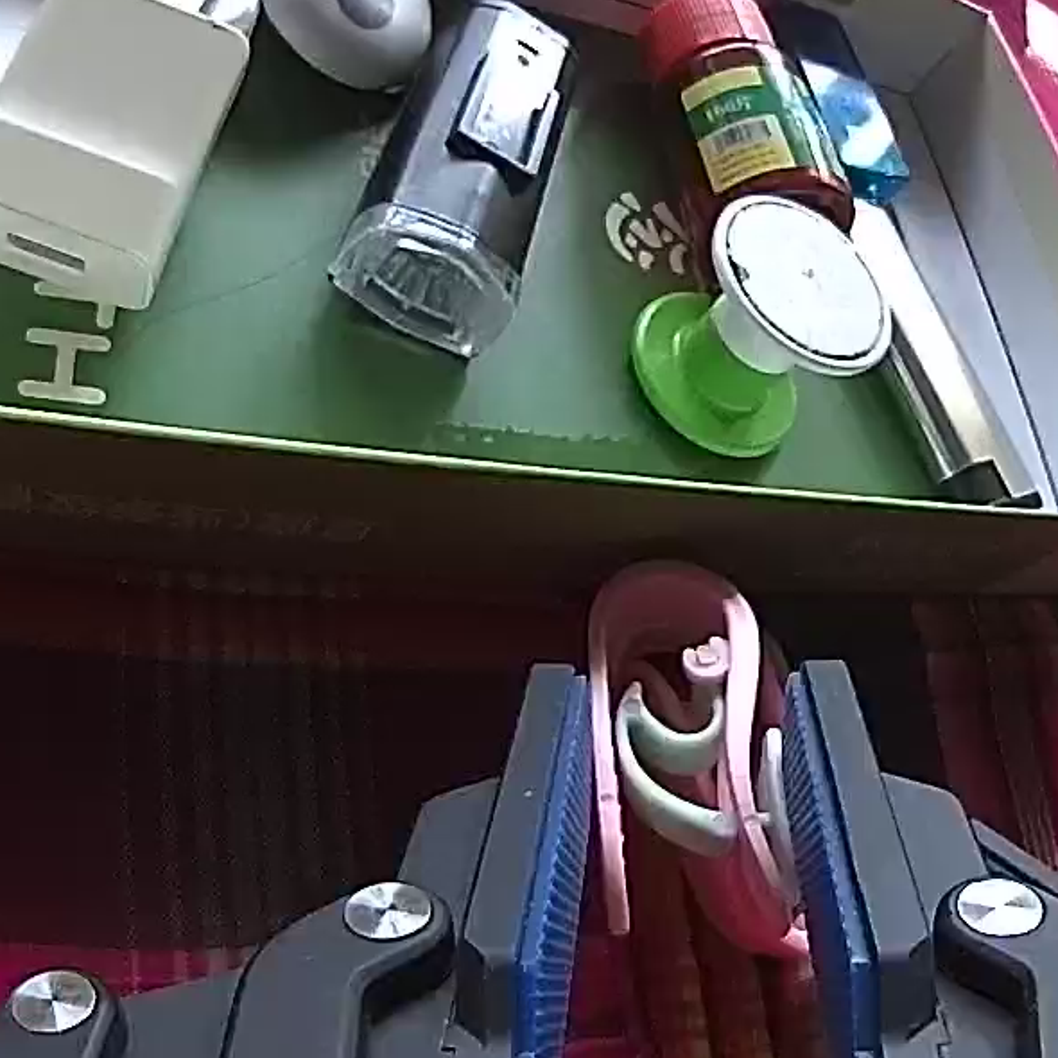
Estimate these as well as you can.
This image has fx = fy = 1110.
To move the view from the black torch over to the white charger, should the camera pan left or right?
left
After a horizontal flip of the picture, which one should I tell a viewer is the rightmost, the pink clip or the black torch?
the black torch
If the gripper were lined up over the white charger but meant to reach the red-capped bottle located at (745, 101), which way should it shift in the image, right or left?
right
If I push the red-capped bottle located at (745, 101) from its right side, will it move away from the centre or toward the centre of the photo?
toward the centre
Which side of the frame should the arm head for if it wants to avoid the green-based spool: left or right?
left
